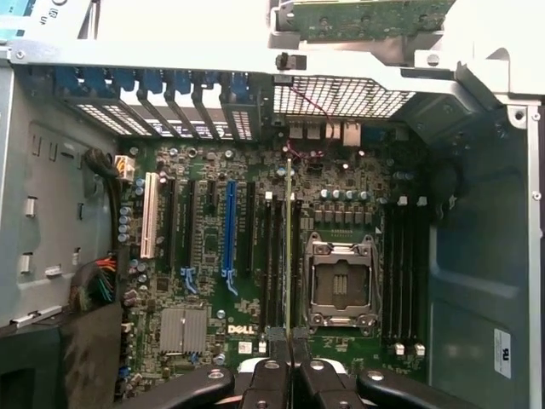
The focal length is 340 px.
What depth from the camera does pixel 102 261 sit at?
30.8 cm

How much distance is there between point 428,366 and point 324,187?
21.3cm

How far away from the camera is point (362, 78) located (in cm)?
21.1

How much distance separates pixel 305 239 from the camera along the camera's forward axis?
35.1 centimetres

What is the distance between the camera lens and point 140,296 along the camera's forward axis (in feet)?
1.132

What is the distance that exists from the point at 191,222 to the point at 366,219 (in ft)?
0.595

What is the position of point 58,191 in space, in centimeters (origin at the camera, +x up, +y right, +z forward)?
(1.3, -16.7, 25.9)

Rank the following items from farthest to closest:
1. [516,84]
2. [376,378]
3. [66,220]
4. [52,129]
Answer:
1. [66,220]
2. [52,129]
3. [516,84]
4. [376,378]

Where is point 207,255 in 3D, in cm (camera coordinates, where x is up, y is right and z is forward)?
(-4.9, -6.7, 34.9)

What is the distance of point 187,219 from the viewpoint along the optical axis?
1.138 feet

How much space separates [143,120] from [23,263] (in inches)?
5.82

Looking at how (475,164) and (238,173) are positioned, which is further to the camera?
(238,173)

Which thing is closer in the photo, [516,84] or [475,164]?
[516,84]

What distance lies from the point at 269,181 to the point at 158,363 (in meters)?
0.219

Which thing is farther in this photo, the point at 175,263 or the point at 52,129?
the point at 175,263

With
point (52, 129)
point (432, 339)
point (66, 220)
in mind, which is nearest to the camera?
point (52, 129)

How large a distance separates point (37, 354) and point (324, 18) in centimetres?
36.0

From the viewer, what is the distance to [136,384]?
33.5 centimetres

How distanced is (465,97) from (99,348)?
34.1cm

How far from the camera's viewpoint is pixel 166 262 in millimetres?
339

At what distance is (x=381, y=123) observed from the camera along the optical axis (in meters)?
0.336

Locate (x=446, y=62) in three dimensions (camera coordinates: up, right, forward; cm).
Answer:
(9.9, 11.9, 22.5)

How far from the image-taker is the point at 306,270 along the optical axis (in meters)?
0.347
